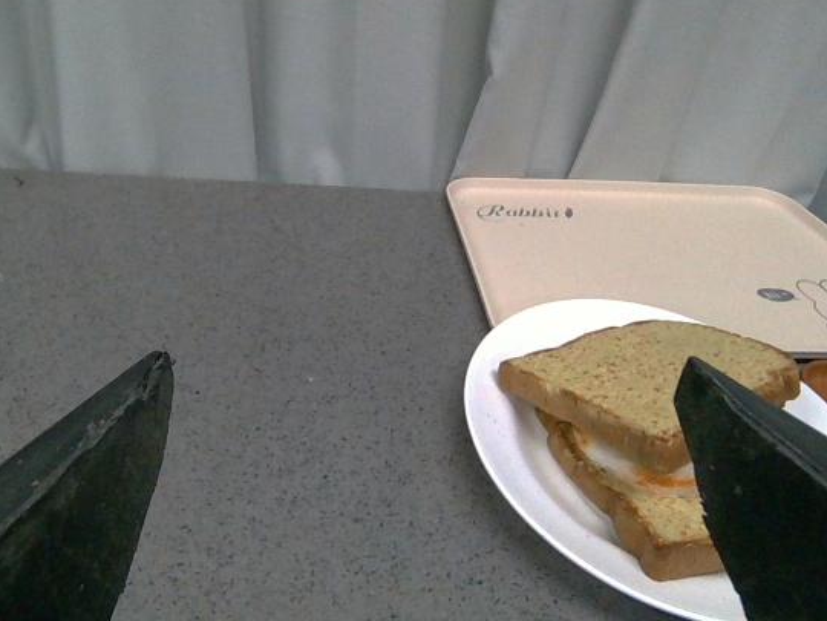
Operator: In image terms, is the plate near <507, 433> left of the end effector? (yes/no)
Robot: No
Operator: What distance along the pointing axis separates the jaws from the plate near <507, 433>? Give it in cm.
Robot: The plate near <507, 433> is 17.9 centimeters ahead.
